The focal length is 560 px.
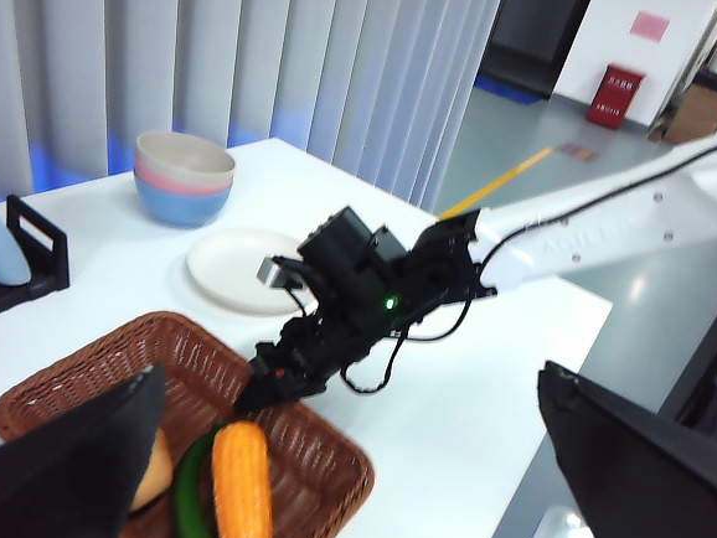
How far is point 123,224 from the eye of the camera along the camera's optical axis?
852 millimetres

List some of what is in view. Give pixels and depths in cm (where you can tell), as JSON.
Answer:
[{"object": "white plate", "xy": [252, 268]}, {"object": "basket", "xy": [318, 455], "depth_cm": 53.2}]

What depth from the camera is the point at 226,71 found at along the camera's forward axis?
1.085 m

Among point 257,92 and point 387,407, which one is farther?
point 257,92

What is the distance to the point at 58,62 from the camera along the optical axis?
82.8 cm

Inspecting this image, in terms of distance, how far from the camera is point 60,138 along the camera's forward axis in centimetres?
89.2

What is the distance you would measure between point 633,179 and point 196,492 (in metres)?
0.436

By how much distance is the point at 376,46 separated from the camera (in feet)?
4.808

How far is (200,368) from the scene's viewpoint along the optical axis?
597 millimetres

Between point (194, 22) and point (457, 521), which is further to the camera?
point (194, 22)

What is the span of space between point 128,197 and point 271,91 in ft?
1.432

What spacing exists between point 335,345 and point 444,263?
0.395 ft

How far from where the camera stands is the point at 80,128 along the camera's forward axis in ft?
2.928

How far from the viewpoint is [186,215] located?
0.851 meters

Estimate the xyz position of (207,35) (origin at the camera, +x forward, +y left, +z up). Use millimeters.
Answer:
(1020, 272, 423)

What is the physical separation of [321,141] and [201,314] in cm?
84.2

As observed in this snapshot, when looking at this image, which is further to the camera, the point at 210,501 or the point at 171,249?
the point at 171,249

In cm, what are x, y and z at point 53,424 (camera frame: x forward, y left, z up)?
(9.9, 5.3, -2.7)
